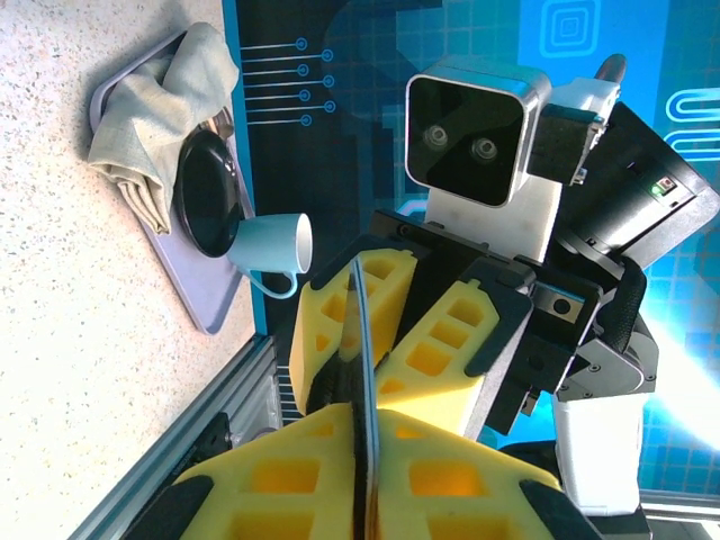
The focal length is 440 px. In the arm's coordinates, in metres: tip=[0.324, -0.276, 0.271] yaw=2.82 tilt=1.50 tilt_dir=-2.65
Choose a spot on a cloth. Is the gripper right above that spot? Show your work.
Cloth: pixel (161, 101)
Where the gripper would land: left of the image
Gap right in the image ≈ 0.193 m
Gap up in the image ≈ 0.270 m
Image right, in the arm's axes = (cos(yaw), sin(yaw)) = (cos(2.82), sin(2.82)) = (-0.949, 0.316)
Image up, in the arm's axes = (-sin(yaw), cos(yaw)) = (-0.316, -0.949)
Move = gap right × image right + gap up × image up = 0.193 × (-0.949, 0.316) + 0.270 × (-0.316, -0.949) = (-0.268, -0.195) m
New position = tip + move = (0.324, -0.276) + (-0.268, -0.195) = (0.056, -0.471) m
Length of the move = √((-0.268)² + (-0.195)²) = 0.331 m
Lined up (within 0.02 m)? 0.331 ≥ 0.02, so no
